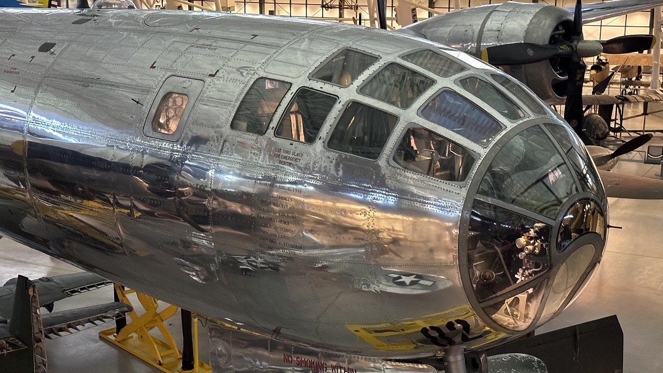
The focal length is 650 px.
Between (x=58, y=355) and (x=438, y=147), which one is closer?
(x=438, y=147)

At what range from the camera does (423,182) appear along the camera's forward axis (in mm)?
4250

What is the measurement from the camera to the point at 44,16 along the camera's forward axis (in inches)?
284

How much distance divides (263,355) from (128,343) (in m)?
4.73

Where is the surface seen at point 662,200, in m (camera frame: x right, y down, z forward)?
(10.18, 0.44, 19.92)

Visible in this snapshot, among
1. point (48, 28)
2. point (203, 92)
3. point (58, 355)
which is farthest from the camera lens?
point (58, 355)

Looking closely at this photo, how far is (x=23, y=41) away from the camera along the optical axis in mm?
6684

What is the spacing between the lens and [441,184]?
4.22m

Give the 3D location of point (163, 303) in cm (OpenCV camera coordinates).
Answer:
(-299, 209, 1152)

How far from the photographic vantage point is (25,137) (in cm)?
577

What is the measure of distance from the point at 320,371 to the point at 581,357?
13.1ft

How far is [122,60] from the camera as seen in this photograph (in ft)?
18.7

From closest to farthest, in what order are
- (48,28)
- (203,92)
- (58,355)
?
(203,92) < (48,28) < (58,355)

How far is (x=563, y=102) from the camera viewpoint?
46.1 ft

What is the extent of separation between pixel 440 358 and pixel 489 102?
8.88ft

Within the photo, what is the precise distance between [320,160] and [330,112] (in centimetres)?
37

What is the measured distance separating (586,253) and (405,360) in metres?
3.13

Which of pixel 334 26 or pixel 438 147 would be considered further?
pixel 334 26

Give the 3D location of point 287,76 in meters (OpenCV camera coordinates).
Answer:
(-0.33, -0.83, 4.87)

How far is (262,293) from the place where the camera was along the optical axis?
15.6 feet

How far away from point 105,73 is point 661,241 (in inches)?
547

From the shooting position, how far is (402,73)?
475 cm

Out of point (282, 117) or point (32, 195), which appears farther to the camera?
point (32, 195)
